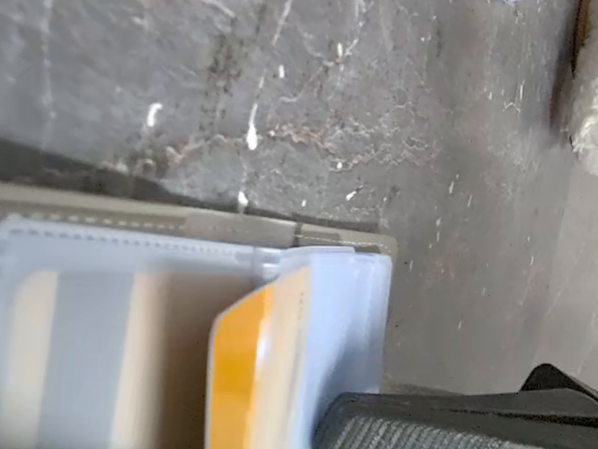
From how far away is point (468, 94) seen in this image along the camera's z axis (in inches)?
10.07

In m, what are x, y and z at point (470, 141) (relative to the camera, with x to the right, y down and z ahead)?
(0.070, -0.032, 0.271)

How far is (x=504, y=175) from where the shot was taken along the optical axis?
35.1cm

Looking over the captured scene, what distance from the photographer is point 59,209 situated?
0.245ft

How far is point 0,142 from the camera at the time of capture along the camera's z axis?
6.7cm

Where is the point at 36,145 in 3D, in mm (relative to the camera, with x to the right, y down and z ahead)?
(-33, -9, 71)

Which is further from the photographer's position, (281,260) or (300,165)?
(300,165)

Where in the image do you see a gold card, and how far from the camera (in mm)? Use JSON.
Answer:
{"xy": [245, 385], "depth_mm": 96}

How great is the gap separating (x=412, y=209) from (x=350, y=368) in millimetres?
78

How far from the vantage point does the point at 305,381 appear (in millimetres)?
126

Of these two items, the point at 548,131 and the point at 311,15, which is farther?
the point at 548,131

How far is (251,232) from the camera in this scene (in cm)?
11.8

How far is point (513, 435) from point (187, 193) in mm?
90

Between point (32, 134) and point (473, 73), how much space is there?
21.8cm

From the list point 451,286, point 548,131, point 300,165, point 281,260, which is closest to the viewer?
point 281,260

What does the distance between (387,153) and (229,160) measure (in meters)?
0.082

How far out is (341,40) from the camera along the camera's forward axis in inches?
5.73

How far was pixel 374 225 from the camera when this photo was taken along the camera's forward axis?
0.182 m
